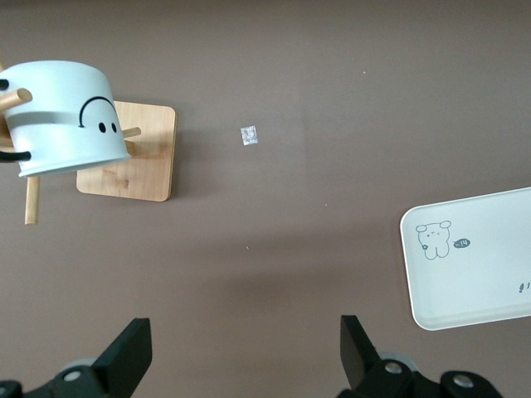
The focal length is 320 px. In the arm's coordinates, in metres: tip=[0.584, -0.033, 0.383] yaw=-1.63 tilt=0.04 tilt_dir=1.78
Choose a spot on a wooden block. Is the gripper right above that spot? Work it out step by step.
Wooden block: at (143, 177)
Where the gripper would land: (272, 216)
Offset right in the picture ≈ -0.217 m
Offset up in the picture ≈ 0.069 m
Picture right, in the arm's axes = (cos(yaw), sin(yaw)) = (cos(-1.63), sin(-1.63)) = (-0.059, -0.998)
Picture up, in the arm's axes = (-sin(yaw), cos(yaw)) = (0.998, -0.059)
Move = offset right × picture right + offset up × picture up = -0.217 × (-0.059, -0.998) + 0.069 × (0.998, -0.059) = (0.082, 0.212) m
Target = tip + move = (0.584, -0.033) + (0.082, 0.212) = (0.666, 0.179) m
Distance to move = √(0.082² + 0.212²) = 0.227 m
Lined up (within 0.02 m)? 0.227 ≥ 0.02, so no
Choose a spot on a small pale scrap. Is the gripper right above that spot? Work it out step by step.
Small pale scrap: at (250, 137)
Where the gripper would land: (272, 216)
Offset right in the picture ≈ -0.035 m
Offset up in the picture ≈ 0.134 m
Picture right, in the arm's axes = (cos(yaw), sin(yaw)) = (cos(-1.63), sin(-1.63)) = (-0.059, -0.998)
Picture up, in the arm's axes = (-sin(yaw), cos(yaw)) = (0.998, -0.059)
Move = offset right × picture right + offset up × picture up = -0.035 × (-0.059, -0.998) + 0.134 × (0.998, -0.059) = (0.136, 0.027) m
Target = tip + move = (0.584, -0.033) + (0.136, 0.027) = (0.720, -0.006) m
Distance to move = √(0.136² + 0.027²) = 0.139 m
Lined up (within 0.02 m)? 0.139 ≥ 0.02, so no
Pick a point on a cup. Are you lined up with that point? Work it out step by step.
Cup: at (67, 130)
Where the gripper would land: (272, 216)
Offset right in the picture ≈ -0.160 m
Offset up in the picture ≈ 0.114 m
Picture right, in the arm's axes = (cos(yaw), sin(yaw)) = (cos(-1.63), sin(-1.63)) = (-0.059, -0.998)
Picture up, in the arm's axes = (-sin(yaw), cos(yaw)) = (0.998, -0.059)
Move = offset right × picture right + offset up × picture up = -0.160 × (-0.059, -0.998) + 0.114 × (0.998, -0.059) = (0.123, 0.153) m
Target = tip + move = (0.584, -0.033) + (0.123, 0.153) = (0.707, 0.120) m
Distance to move = √(0.123² + 0.153²) = 0.196 m
Lined up (within 0.02 m)? 0.196 ≥ 0.02, so no
